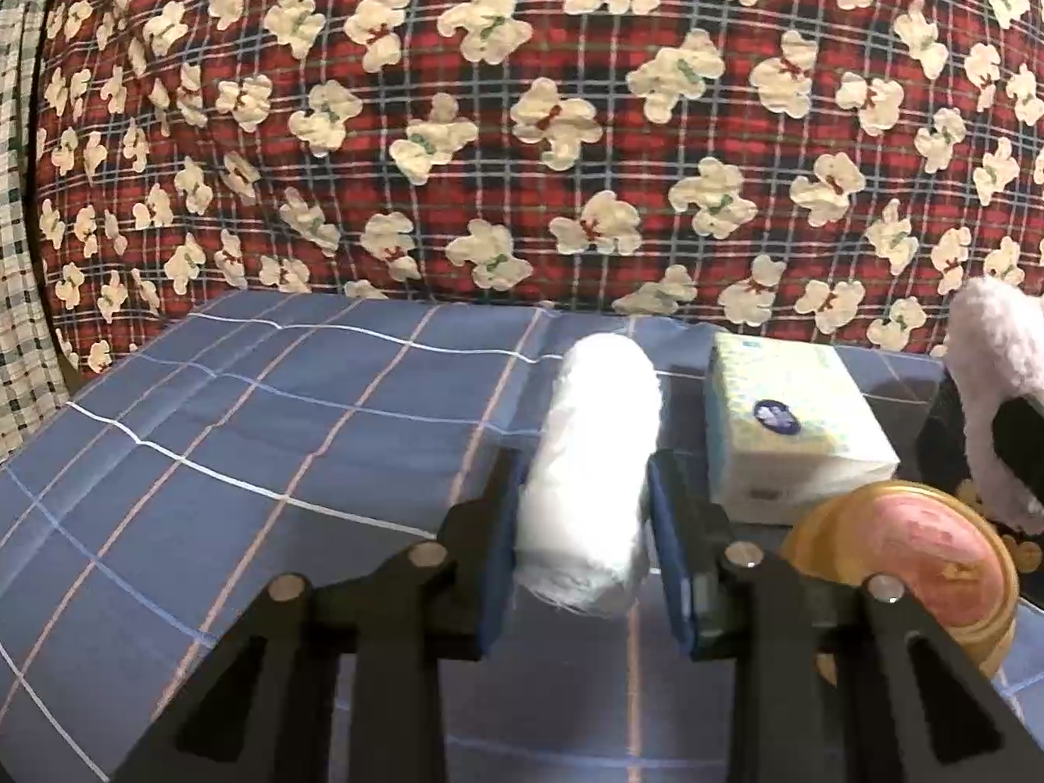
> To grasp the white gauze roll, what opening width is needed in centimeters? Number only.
2.7
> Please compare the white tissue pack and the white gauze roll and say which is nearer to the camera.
white gauze roll
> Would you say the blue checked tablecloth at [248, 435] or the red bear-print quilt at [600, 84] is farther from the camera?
red bear-print quilt
